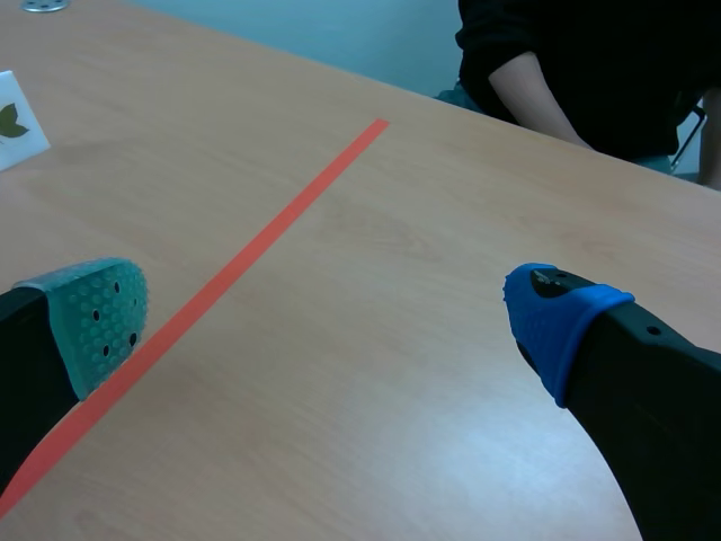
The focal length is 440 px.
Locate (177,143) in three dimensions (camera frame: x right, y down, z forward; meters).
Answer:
(-0.231, -0.152, 0.534)

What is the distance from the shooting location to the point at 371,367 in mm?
356

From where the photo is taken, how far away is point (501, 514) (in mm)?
291

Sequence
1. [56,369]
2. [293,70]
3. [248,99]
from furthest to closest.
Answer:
[293,70], [248,99], [56,369]

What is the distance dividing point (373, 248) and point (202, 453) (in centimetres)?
23.5

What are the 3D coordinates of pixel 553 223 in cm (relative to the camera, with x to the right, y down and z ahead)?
(20.4, -4.9, 48.1)

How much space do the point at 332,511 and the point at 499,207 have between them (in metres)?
0.351

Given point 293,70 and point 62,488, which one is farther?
point 293,70

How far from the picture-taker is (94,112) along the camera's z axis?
56.9 centimetres

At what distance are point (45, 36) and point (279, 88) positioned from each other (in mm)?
416

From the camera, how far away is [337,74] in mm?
667

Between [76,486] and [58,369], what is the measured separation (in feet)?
0.880

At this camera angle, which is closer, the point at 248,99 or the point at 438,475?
the point at 438,475

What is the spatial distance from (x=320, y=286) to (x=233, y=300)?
0.255 feet

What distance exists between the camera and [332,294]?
40.1 centimetres

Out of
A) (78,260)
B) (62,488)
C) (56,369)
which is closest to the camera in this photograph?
(56,369)

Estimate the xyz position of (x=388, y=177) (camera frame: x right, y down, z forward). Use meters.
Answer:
(0.024, -0.106, 0.515)

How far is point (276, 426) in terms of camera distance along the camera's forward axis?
320 millimetres

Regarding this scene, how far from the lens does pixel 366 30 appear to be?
1.021 metres

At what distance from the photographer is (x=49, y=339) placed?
0.083 meters

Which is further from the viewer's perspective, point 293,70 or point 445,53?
point 445,53

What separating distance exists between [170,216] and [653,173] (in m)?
0.583

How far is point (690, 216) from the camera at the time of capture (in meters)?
0.506
